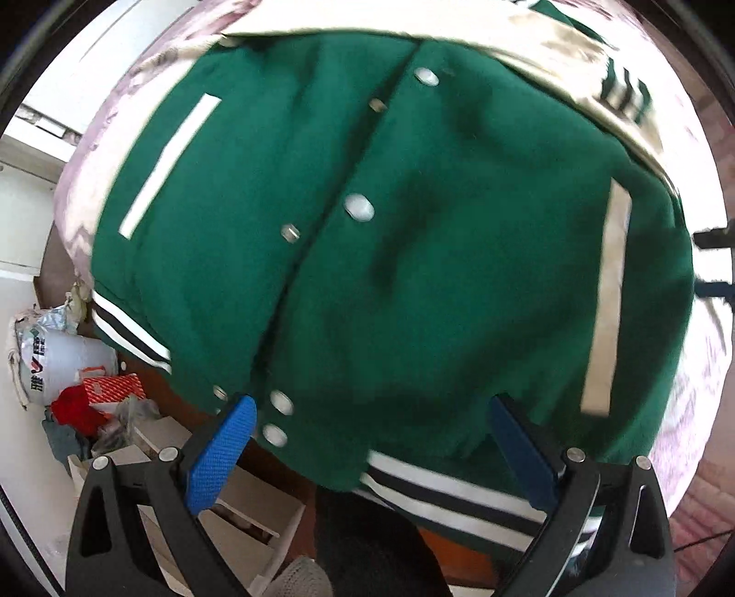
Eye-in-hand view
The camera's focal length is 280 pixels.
Tell me if the striped hem at (441, 487) is nearer to the camera than 60 mm. Write NOT_FOUND for anything that's not in the picture.

No

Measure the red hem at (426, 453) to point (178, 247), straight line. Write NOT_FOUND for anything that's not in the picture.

NOT_FOUND

